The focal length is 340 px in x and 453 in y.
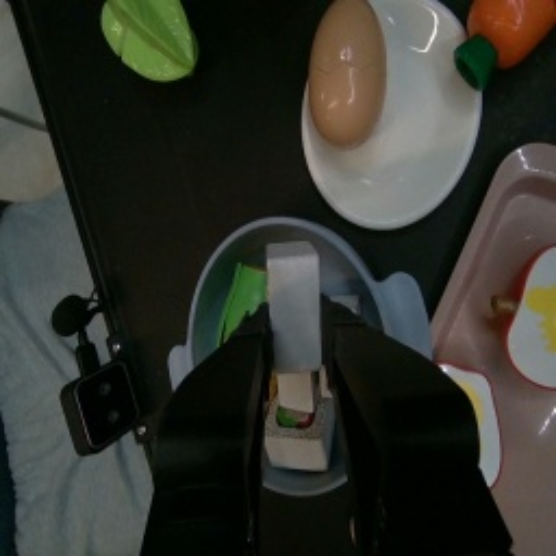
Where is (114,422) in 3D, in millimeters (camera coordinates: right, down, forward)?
(-131, 86, 272)

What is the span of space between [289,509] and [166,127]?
234 mm

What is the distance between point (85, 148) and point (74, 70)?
2.00 inches

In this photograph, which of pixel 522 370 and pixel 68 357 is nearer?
pixel 522 370

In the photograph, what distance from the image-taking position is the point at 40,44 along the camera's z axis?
30.3 centimetres

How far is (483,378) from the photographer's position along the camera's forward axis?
0.18 m

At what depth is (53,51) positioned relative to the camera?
0.30m

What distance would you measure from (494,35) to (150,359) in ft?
0.92

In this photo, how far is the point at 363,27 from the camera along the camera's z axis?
16.8 cm

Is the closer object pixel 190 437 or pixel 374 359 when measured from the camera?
pixel 190 437

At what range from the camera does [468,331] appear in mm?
198

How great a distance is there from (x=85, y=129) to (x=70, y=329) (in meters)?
0.13

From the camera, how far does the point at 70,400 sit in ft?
0.85

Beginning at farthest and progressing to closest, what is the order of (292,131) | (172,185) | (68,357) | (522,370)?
(68,357), (172,185), (292,131), (522,370)

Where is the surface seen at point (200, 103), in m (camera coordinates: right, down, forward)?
(-0.055, -0.096, 0.247)

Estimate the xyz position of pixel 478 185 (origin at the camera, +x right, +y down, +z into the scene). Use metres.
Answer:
(0.113, -0.039, 0.189)

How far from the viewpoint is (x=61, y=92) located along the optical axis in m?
0.30

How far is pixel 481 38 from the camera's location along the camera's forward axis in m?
0.16

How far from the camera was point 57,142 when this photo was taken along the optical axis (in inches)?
11.98

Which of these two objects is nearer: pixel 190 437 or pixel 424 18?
pixel 190 437

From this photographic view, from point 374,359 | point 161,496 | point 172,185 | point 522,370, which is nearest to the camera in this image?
point 161,496

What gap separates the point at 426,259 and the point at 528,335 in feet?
0.19

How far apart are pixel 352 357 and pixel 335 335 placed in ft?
0.05
